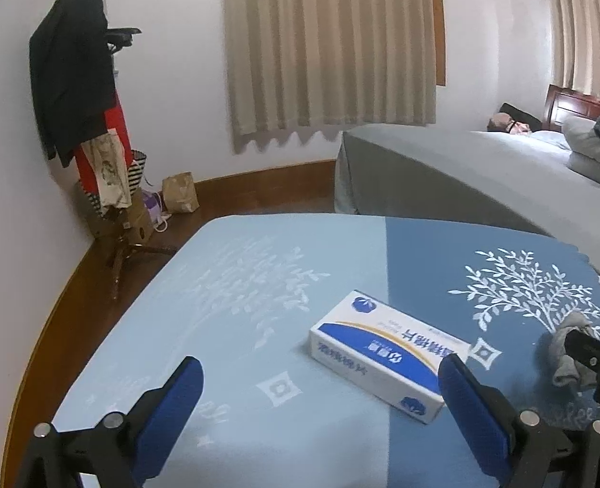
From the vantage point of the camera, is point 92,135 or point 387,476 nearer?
point 387,476

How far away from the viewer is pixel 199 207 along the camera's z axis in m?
1.961

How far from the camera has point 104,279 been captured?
1.246 m

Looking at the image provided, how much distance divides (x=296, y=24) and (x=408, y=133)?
1.085 m

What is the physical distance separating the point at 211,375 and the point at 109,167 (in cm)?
118.6

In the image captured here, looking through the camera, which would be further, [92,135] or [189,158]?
[189,158]

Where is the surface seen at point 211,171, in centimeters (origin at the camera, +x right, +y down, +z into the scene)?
(-61.4, -50.6, 193.3)

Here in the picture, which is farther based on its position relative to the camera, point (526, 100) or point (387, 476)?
point (526, 100)

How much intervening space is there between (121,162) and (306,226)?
3.589 ft

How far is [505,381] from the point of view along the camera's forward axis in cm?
16.3

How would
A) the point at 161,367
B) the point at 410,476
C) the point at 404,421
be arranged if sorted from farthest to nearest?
the point at 161,367, the point at 404,421, the point at 410,476

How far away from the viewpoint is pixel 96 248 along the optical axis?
1285 mm

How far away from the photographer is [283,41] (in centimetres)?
154.9

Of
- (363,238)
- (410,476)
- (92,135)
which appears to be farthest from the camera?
(92,135)

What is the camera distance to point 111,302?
110.4 centimetres

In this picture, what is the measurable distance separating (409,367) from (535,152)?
1.805m

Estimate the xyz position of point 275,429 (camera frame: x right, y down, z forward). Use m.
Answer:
(-0.018, 0.118, 0.161)

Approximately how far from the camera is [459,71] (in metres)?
1.956

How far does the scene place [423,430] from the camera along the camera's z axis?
147mm

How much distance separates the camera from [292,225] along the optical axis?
0.400 meters

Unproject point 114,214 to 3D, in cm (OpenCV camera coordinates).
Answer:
(-85.2, -15.5, 114.9)

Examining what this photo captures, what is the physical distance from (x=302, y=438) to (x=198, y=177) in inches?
78.62

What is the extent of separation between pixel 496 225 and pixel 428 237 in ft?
1.569
